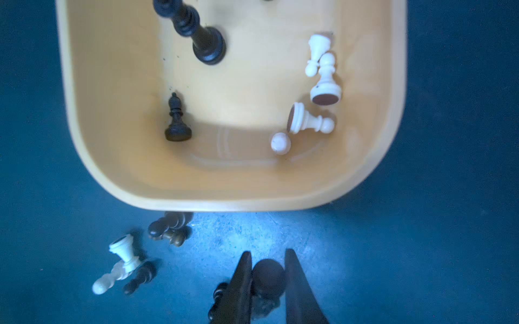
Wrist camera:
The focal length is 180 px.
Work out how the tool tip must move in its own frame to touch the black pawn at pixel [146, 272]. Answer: Left 10.6cm, down 7.3cm, forward 4.2cm
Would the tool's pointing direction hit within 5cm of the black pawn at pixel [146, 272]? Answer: No
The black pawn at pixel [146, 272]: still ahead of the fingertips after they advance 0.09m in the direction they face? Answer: No
